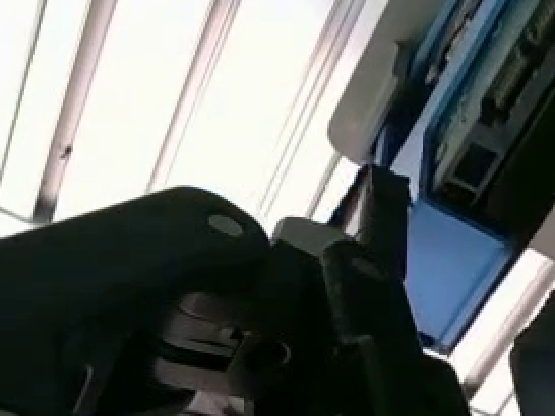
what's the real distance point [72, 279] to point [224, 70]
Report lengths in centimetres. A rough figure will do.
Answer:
The distance is about 24 cm.
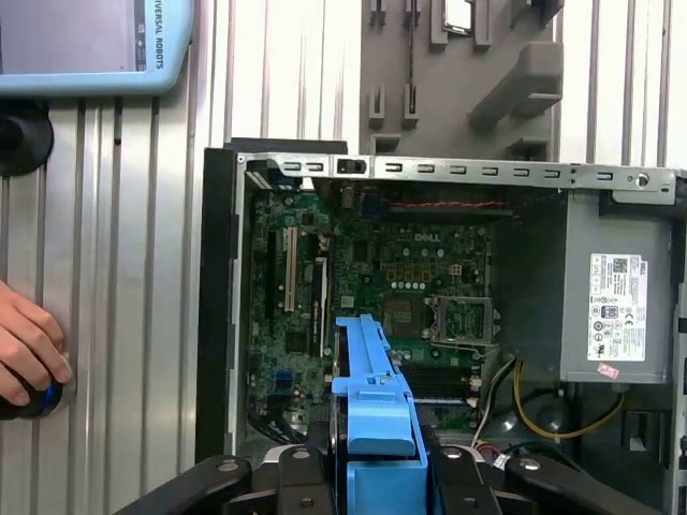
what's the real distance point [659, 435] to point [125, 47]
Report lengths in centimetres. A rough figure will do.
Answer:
The distance is about 58 cm.
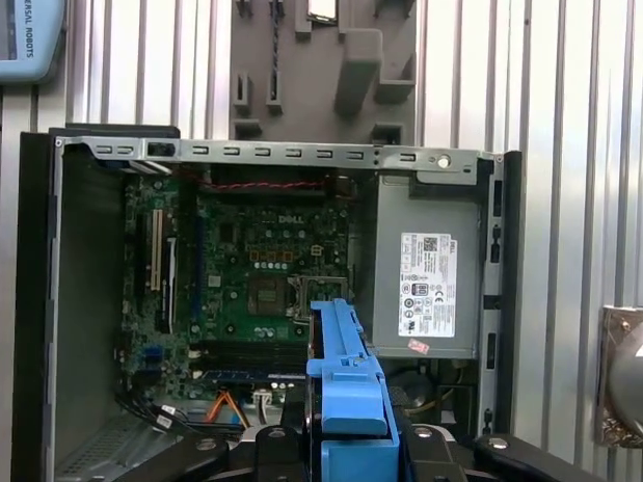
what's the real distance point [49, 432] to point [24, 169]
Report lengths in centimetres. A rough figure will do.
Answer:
The distance is about 19 cm.
